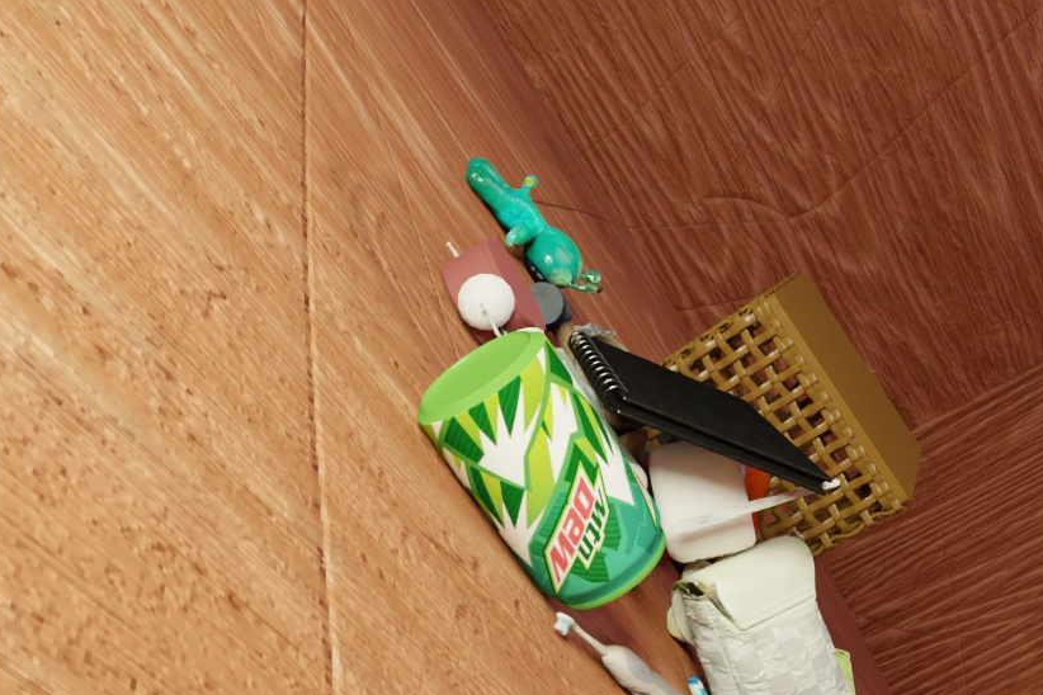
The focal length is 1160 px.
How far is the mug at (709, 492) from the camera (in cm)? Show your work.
Opposite edges: (684, 442), (708, 560)
Real size across the line of sight ≈ 9.5 cm
Size in pixels = √((708 - 684)² + (560 - 442)²) = 120 px
Depth = focal length × real size / size in pixels = 1160 × 9.5 / 120 = 91.8 cm
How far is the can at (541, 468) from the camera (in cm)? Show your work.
Opposite edges: (465, 355), (631, 590)
Real size across the line of sight ≈ 16.0 cm
Size in pixels = √((631 - 465)² + (590 - 355)²) = 288 px
Depth = focal length × real size / size in pixels = 1160 × 16.0 / 288 = 64.4 cm
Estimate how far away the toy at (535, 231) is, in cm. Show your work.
Opposite edges: (468, 160), (601, 290)
Real size across the line of sight ≈ 19.6 cm
Size in pixels = √((601 - 468)² + (290 - 160)²) = 186 px
Depth = focal length × real size / size in pixels = 1160 × 19.6 / 186 = 122.2 cm
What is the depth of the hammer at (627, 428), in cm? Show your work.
Opposite edges: (582, 324), (696, 560)
Real size across the line of sight ≈ 29.1 cm
Size in pixels = √((696 - 582)² + (560 - 324)²) = 262 px
Depth = focal length × real size / size in pixels = 1160 × 29.1 / 262 = 128.8 cm
